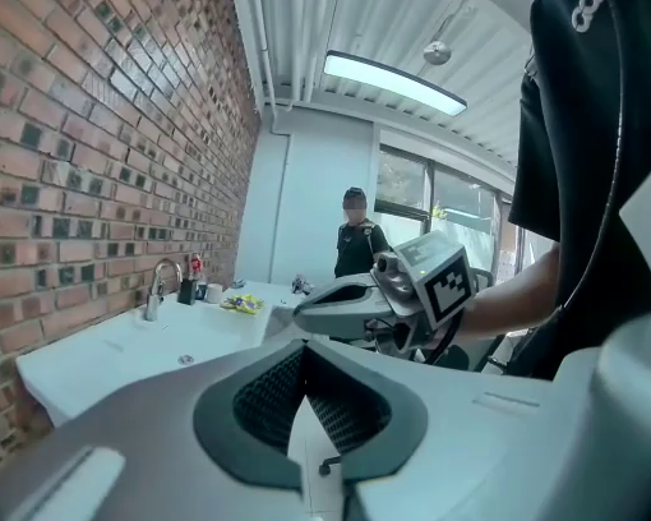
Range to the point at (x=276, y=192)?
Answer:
In camera coordinates, the point at (x=276, y=192) has a depth of 1.938 m.
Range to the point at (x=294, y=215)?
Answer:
In camera coordinates, the point at (x=294, y=215) has a depth of 1.986 m.
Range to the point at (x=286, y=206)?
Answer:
In camera coordinates, the point at (x=286, y=206) has a depth of 1.963 m.
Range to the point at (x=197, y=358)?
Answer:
In camera coordinates, the point at (x=197, y=358) has a depth of 0.516 m.
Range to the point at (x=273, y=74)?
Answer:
In camera coordinates, the point at (x=273, y=74) has a depth of 1.532 m.
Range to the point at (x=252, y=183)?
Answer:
In camera coordinates, the point at (x=252, y=183) has a depth of 1.882 m.
